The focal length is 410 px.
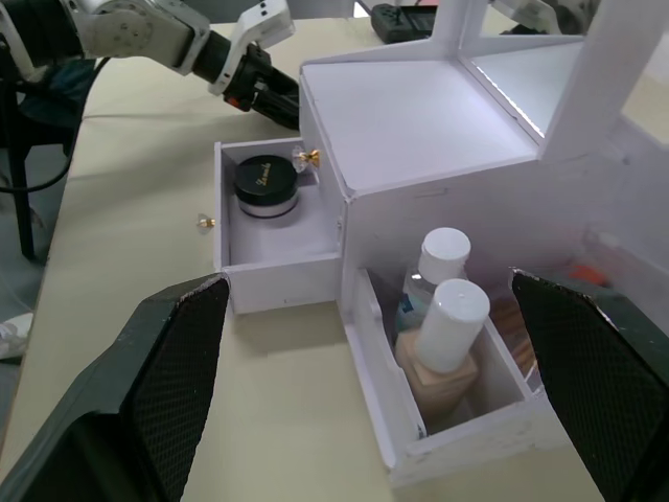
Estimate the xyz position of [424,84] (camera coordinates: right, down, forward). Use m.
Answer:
(0.066, -0.119, 0.309)

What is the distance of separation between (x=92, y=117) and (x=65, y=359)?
0.316m

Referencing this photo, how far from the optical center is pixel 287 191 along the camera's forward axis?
13.46 inches

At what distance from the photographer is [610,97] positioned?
21.3cm

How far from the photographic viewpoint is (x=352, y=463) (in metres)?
0.243

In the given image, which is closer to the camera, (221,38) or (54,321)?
(54,321)

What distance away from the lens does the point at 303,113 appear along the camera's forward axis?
1.078ft

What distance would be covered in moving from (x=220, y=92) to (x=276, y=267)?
0.253m

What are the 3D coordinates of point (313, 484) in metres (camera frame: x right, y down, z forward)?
(-0.013, 0.137, 0.234)

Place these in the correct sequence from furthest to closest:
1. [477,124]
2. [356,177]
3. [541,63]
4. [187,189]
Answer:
[187,189], [541,63], [477,124], [356,177]

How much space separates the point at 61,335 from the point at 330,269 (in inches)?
7.86

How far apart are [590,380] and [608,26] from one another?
0.588ft

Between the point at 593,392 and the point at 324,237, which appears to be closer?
the point at 593,392

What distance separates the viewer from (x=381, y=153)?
0.803 feet

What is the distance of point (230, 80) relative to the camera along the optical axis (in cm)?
42.0

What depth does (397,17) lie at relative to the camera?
26.27 inches

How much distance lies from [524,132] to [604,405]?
0.225m

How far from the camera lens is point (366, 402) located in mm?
259

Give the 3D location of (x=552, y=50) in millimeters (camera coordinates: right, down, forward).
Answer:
(185, -166, 354)

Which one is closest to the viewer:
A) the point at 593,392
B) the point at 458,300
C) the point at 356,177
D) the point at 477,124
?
the point at 593,392

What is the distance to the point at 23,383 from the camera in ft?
0.884

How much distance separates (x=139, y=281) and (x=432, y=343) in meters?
0.242

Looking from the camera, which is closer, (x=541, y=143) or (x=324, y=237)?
(x=541, y=143)
